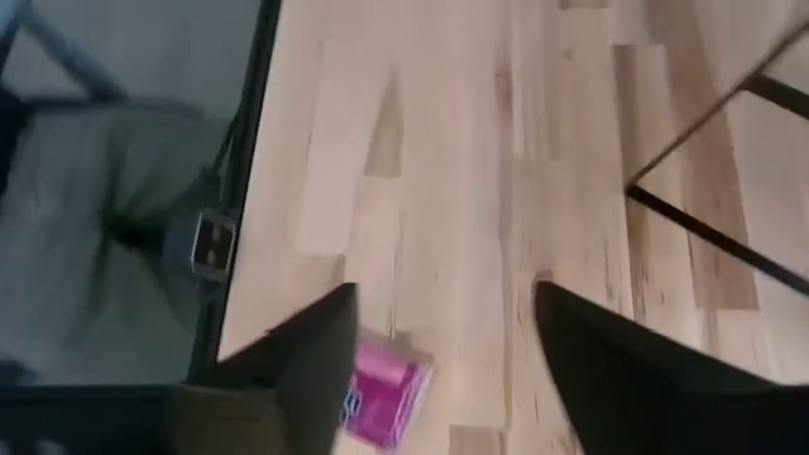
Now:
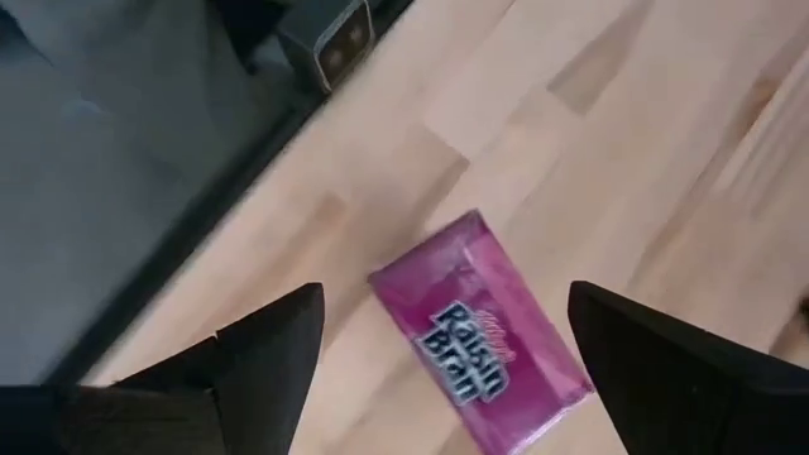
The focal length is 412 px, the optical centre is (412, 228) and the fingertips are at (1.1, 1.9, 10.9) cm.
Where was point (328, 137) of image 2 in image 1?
[244, 304]
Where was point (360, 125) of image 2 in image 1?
[260, 282]
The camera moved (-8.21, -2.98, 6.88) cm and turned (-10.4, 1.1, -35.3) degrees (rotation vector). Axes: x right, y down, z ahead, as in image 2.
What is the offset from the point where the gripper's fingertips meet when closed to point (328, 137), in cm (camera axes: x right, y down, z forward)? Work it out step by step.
Match in image 1: (244, 304)
Lens distortion: small
Corrected for the turn = (244, 304) rotated by (10.4, -1.1, 35.3) degrees = (243, 119)
Parallax in x = 243 - 328 = -85 px
Pixels from centre = 243 - 412 = -169 px
Depth = (focal length · move right - pixels from centre · move ahead) / parallax = (412 · (-8.21) - (-169) · 6.88) / (-85) = (-3382.52 - (-1162.72)) / (-85) = -2219.8 / (-85) = 26.1 cm
Right of the camera = (x - centre x) · depth / focal length = (328 - 412) · 26.1 / 412 = -5.3 cm
Down from the camera = (y - centre y) · depth / focal length = (137 - 228) · 26.1 / 412 = -5.8 cm
From the fingertips = (right, down, depth) - fingertips = (-5.3, -5.8, 26.1) - (1.1, 1.9, 10.9) = (-6.4, -7.7, 15.2) cm
Between the fingers? no
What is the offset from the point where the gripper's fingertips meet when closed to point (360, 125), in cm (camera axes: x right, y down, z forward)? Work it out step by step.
Match in image 1: (260, 282)
Lens distortion: small
Corrected for the turn = (260, 282) rotated by (10.4, -1.1, 35.3) degrees = (269, 110)
Parallax in x = 269 - 360 = -91 px
Pixels from centre = 269 - 412 = -143 px
Depth = (focal length · move right - pixels from centre · move ahead) / parallax = (412 · (-8.21) - (-143) · 6.88) / (-91) = (-3382.52 - (-983.84)) / (-91) = -2398.68 / (-91) = 26.4 cm
Right of the camera = (x - centre x) · depth / focal length = (360 - 412) · 26.4 / 412 = -3.3 cm
Down from the camera = (y - centre y) · depth / focal length = (125 - 228) · 26.4 / 412 = -6.6 cm
From the fingertips = (right, down, depth) - fingertips = (-3.3, -6.6, 26.4) - (1.1, 1.9, 10.9) = (-4.4, -8.5, 15.5) cm
Between the fingers? no
